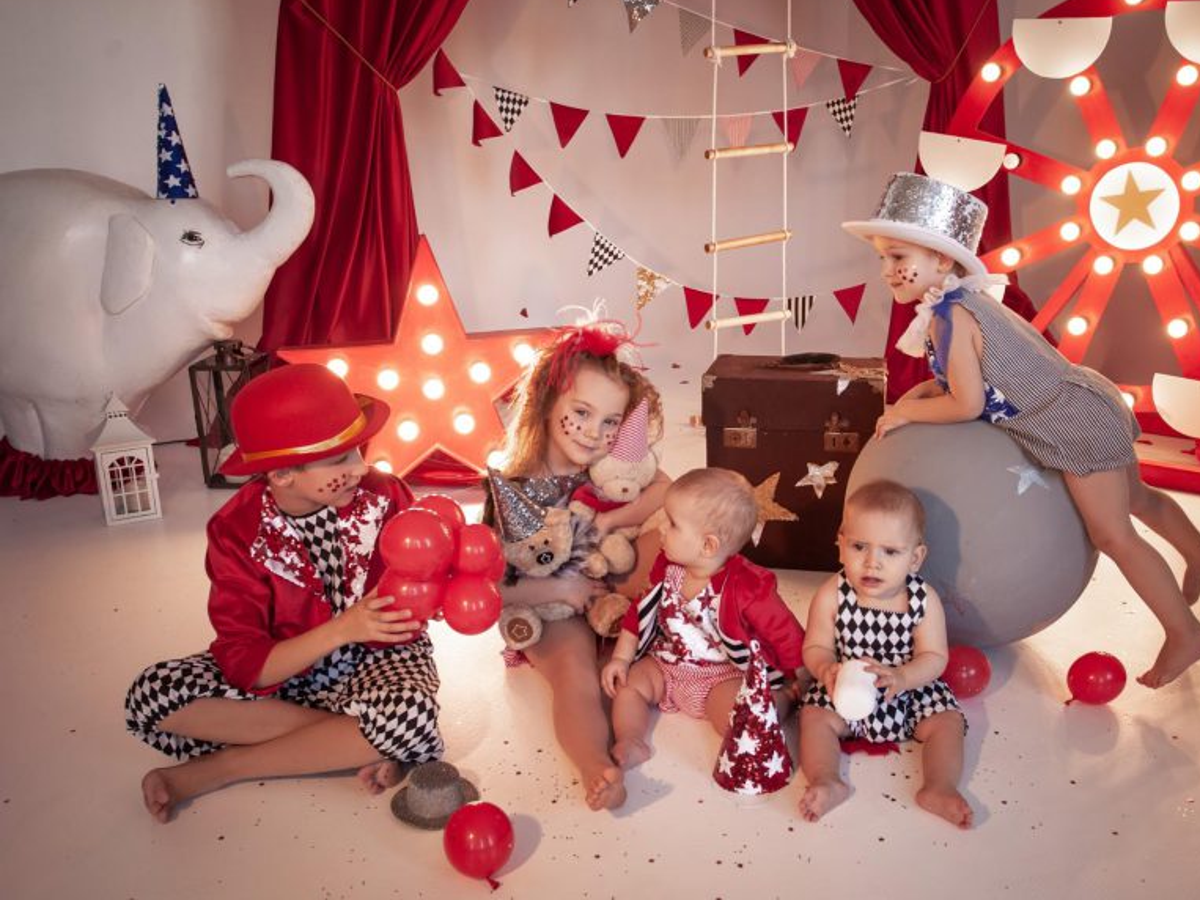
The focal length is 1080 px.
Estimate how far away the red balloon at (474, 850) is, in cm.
175.9
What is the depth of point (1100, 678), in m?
2.281
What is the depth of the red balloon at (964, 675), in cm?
230.9
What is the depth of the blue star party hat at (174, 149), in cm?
358.4
